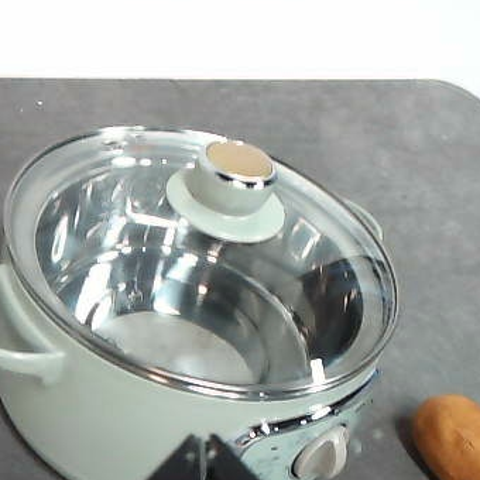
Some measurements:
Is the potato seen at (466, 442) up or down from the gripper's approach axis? Down
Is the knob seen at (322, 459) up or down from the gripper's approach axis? Down
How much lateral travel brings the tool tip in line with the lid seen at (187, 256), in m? Left: 0.01 metres
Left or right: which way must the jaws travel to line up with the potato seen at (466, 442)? Right
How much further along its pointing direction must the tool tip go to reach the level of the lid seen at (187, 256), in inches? Roughly 14 inches
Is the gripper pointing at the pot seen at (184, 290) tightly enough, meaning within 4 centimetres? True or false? False
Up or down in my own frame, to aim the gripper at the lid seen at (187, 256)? Down
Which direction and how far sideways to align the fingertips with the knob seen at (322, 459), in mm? Right: 67 millimetres
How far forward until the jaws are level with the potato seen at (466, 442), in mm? Roughly 279 millimetres
